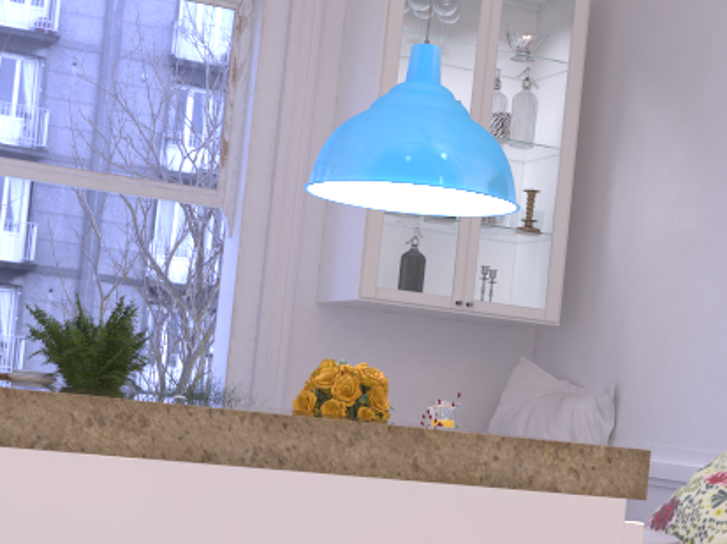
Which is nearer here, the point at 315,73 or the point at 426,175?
the point at 426,175

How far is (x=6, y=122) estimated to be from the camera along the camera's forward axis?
558cm

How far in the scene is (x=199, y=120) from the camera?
5.86 meters

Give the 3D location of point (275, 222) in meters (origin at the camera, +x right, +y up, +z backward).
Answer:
(-0.33, 0.18, -5.81)

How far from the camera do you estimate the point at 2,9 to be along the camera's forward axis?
559 centimetres

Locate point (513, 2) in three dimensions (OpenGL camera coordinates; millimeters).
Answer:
(546, 982, -5787)

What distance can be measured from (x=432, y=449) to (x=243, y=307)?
450 centimetres

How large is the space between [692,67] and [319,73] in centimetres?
137

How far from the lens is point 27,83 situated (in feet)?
18.4

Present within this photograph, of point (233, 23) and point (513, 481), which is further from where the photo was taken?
point (233, 23)

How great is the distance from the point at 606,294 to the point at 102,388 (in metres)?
1.93

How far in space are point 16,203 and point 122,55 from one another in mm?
3213

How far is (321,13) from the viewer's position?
5.90 m

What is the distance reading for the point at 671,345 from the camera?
5345mm

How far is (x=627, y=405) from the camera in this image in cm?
554

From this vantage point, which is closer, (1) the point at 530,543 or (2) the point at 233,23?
(1) the point at 530,543

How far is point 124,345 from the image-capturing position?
4967mm

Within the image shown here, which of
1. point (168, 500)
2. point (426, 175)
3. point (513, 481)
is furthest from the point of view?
point (426, 175)

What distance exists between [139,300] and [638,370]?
4173mm

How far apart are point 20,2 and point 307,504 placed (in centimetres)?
466

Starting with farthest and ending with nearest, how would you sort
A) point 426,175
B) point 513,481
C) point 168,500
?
point 426,175, point 513,481, point 168,500

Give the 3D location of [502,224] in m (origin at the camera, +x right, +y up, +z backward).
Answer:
(0.51, 0.17, -5.73)

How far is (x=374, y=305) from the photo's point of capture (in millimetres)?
5702
